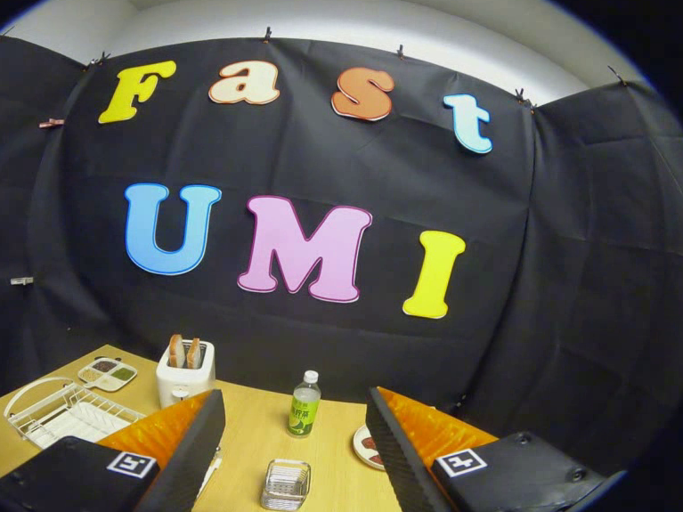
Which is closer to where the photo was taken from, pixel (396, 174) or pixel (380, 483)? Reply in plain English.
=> In the depth comparison of pixel (396, 174) and pixel (380, 483), the closer one is pixel (380, 483).
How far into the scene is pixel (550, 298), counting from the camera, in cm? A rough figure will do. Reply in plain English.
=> The image puts pixel (550, 298) at a depth of 86cm.
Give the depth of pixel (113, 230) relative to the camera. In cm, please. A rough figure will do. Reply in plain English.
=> The camera is separated from pixel (113, 230) by 71cm.
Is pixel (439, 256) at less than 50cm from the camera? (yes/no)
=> no
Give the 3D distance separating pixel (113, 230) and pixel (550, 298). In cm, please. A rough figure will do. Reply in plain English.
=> The estimated distance from pixel (550, 298) to pixel (113, 230) is 152cm.
